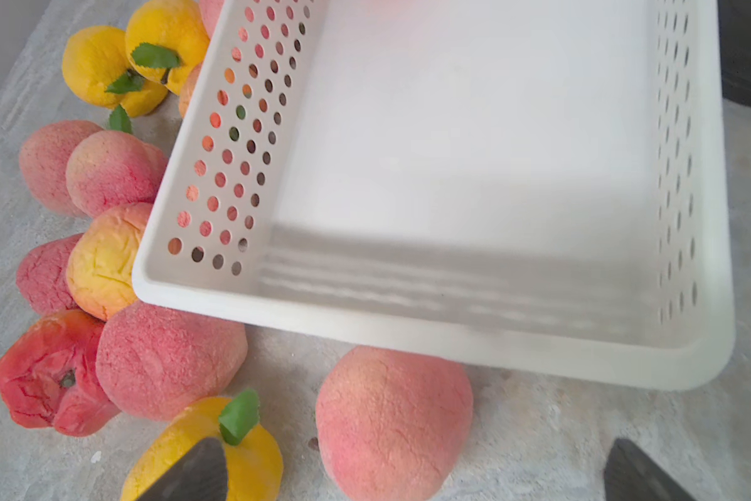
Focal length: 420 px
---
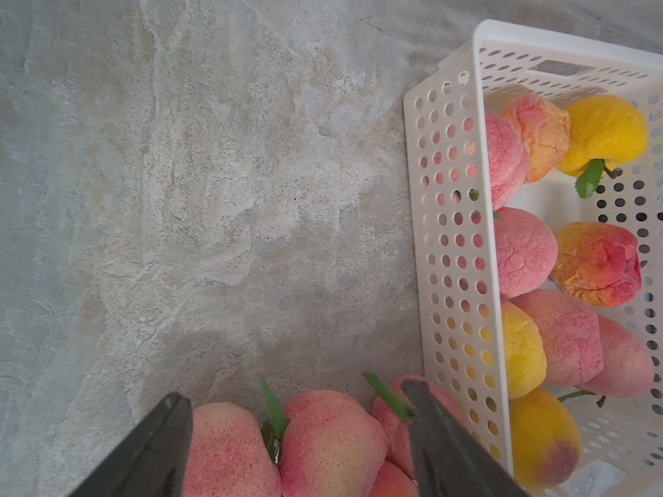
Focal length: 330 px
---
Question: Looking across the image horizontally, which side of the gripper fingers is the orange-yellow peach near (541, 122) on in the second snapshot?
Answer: right

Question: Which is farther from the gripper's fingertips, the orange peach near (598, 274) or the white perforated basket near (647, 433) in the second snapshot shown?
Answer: white perforated basket

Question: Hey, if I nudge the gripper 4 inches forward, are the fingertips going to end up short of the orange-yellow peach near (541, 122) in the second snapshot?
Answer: Yes

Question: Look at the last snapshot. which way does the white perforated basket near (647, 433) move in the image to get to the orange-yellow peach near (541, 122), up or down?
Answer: up

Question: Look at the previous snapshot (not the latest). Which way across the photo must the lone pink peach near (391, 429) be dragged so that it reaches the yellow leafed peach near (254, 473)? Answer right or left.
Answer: left

